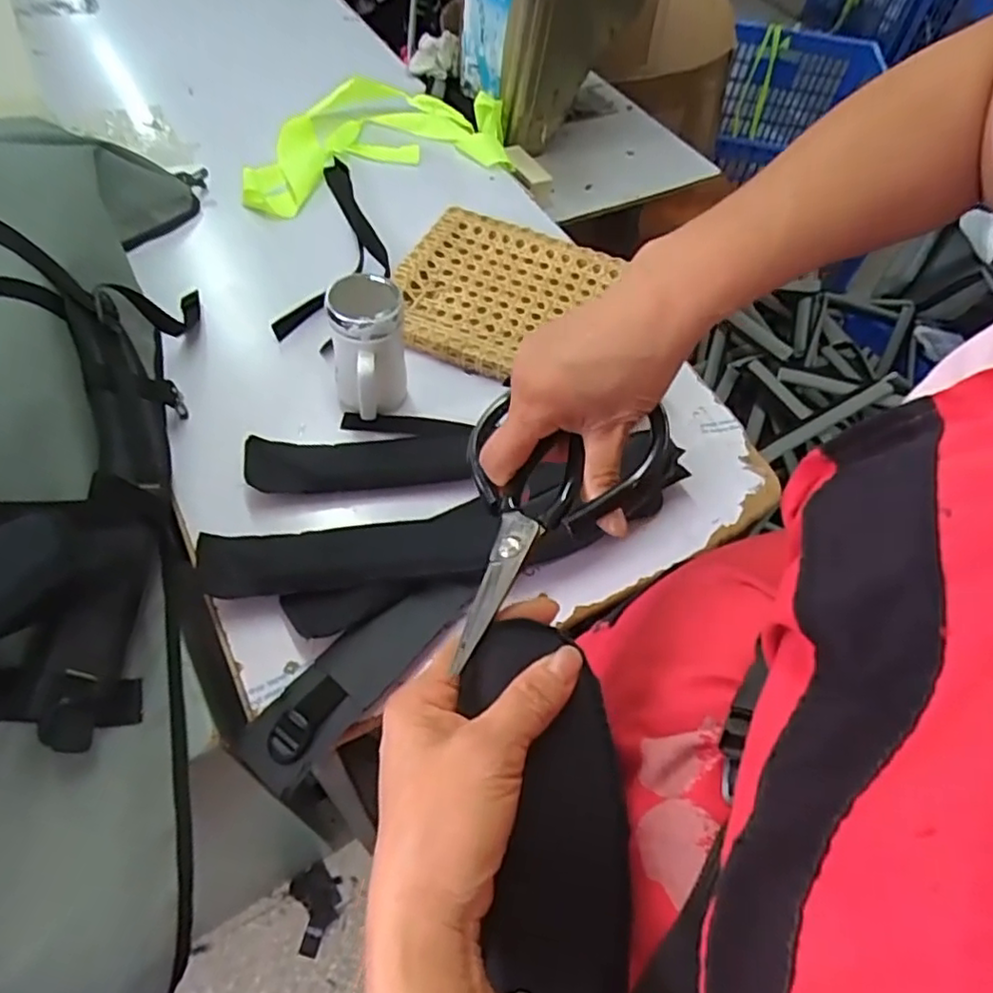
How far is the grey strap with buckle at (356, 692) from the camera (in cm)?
55.3
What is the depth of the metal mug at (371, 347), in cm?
66.2
